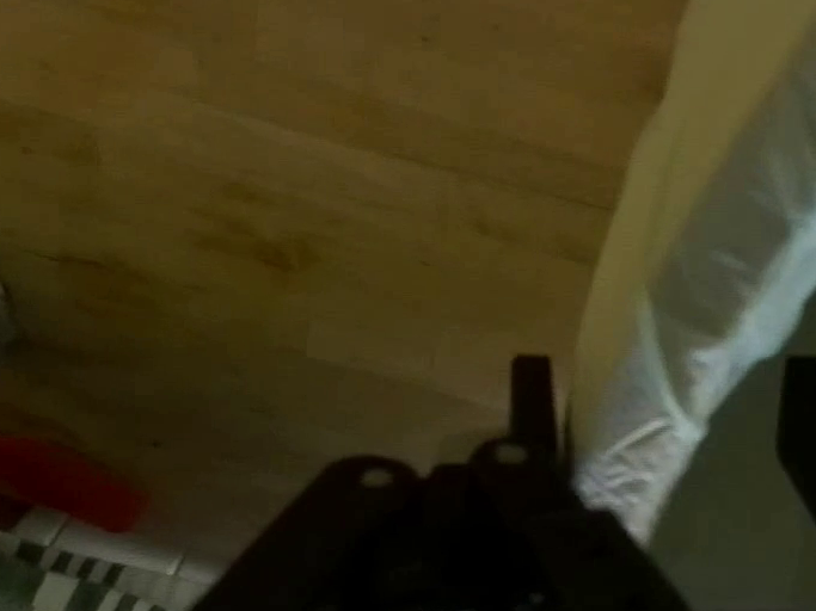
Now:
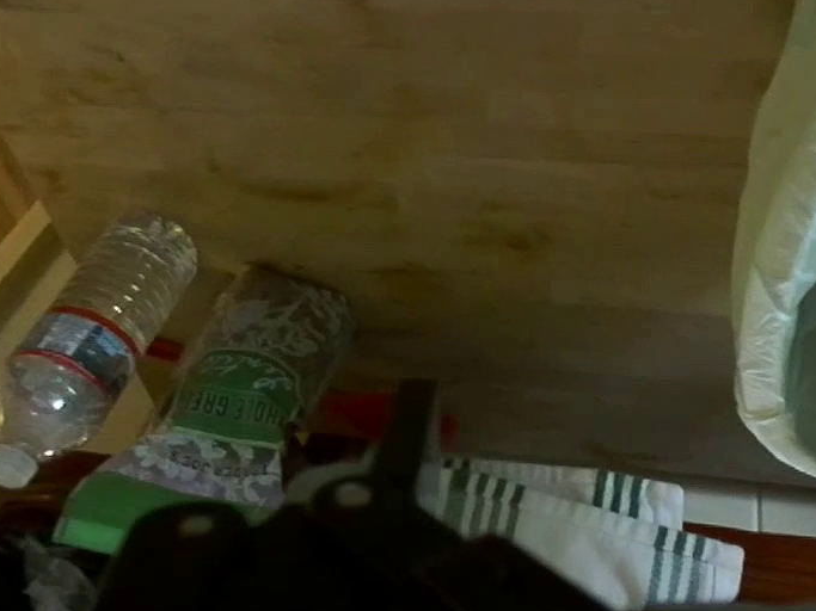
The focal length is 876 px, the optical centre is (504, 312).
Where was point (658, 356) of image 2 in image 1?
[441, 459]
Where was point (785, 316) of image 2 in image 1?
[689, 431]
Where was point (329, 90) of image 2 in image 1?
out of view
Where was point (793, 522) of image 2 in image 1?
out of view
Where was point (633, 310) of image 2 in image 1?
[419, 390]
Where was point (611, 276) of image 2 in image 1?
[396, 334]
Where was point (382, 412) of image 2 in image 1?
[43, 468]
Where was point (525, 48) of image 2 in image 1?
out of view
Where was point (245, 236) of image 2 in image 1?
out of view
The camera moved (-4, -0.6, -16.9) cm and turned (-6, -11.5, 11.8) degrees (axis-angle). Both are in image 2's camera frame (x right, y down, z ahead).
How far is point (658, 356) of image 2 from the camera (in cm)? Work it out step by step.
Match in image 1: (441, 459)
Lens distortion: small
Without the rotation = (441, 459) rotated by (6, 11.5, -11.8) degrees = (638, 359)
Disparity in x = 638 - 658 = -20 px
Pixels from centre = 638 - 504 = 134 px
Depth = (focal length * move right - pixels from centre * move ahead) / disparity = (876 * (-4) - 134 * (-16.9)) / (-20) = (-3504 - (-2264.6)) / (-20) = -1239.4 / (-20) = 62.0 cm
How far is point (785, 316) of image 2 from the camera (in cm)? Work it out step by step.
Match in image 1: (689, 431)
Lens distortion: small
Without the rotation = (689, 431) rotated by (6, 11.5, -11.8) degrees = (893, 282)
Disparity in x = 893 - 785 = 108 px
Pixels from centre = 893 - 504 = 389 px
Depth = (focal length * move right - pixels from centre * move ahead) / disparity = (876 * (-4) - 389 * (-16.9)) / 108 = (-3504 - (-6574.1)) / 108 = 3070.1 / 108 = 28.4 cm
